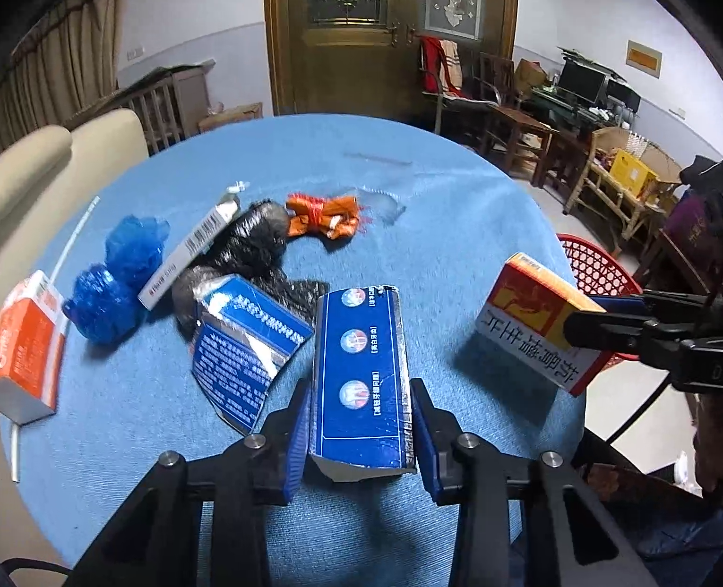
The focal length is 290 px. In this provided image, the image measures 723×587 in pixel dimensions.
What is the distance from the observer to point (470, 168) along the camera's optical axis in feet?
1.32

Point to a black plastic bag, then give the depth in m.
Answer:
(249, 253), 0.200 m

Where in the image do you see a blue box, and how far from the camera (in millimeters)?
(360, 376), 106 millimeters

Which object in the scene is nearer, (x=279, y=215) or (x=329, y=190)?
(x=279, y=215)

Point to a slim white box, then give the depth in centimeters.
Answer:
(188, 253), 17.0 centimeters

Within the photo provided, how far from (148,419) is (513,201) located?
1.479 ft

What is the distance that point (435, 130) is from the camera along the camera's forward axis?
6.379ft

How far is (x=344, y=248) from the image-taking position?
0.26 meters

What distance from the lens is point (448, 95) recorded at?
6.141 feet

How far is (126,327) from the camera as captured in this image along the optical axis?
179 mm

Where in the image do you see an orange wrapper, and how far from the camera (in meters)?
(322,215), 0.251 meters

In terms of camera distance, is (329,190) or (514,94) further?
(514,94)

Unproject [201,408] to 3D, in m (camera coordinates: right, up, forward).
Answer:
(-0.104, -0.073, 0.156)

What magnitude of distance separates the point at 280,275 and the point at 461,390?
0.503 ft

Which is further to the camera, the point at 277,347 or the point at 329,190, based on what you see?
the point at 329,190

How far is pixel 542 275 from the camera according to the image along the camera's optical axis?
12.7 centimetres

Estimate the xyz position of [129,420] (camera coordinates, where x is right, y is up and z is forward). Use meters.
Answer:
(-0.166, -0.087, 0.142)

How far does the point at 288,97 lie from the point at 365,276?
2.58 meters

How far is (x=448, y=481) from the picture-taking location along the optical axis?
6.2 cm

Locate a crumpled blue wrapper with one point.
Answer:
(115,285)

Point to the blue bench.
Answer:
(452, 225)

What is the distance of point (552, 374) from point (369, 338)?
10.6cm

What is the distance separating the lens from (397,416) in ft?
0.31
